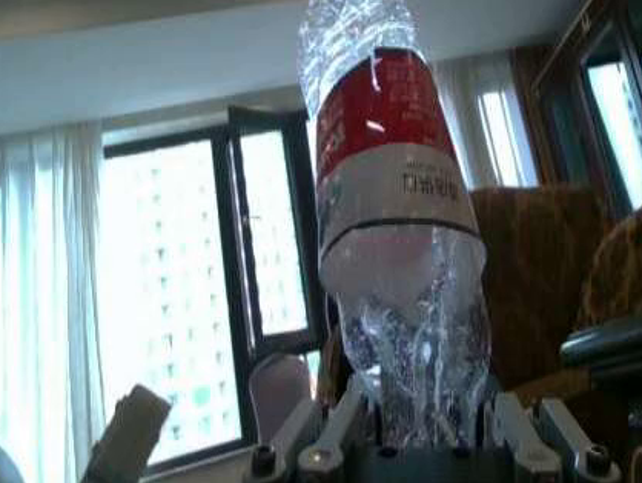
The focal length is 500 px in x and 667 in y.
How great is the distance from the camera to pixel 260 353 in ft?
12.082

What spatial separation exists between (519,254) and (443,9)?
202.7cm

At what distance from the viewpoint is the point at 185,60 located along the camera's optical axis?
3374 millimetres

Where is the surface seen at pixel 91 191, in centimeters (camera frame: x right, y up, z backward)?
(-165.2, 27.7, -389.6)

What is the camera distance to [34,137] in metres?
3.947

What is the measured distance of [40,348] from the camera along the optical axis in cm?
367.7

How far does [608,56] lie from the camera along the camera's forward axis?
113.35 inches

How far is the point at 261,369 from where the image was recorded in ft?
11.264

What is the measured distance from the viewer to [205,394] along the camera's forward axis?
3665 millimetres

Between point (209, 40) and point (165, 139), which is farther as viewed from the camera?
point (165, 139)

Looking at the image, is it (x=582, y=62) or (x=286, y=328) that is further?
(x=286, y=328)

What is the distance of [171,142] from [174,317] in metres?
1.070

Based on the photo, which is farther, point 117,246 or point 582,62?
point 117,246

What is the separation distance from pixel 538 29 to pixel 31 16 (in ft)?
11.044

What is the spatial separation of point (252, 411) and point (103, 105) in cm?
191.6

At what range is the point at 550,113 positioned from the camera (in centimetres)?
364.2

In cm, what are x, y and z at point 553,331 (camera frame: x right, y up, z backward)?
(77.5, -22.5, -158.3)

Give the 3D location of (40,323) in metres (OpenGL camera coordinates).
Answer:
(-1.893, -0.419, -3.706)

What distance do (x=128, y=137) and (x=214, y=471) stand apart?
2021 millimetres

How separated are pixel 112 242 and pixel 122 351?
2.020ft

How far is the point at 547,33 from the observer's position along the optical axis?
377.5 centimetres
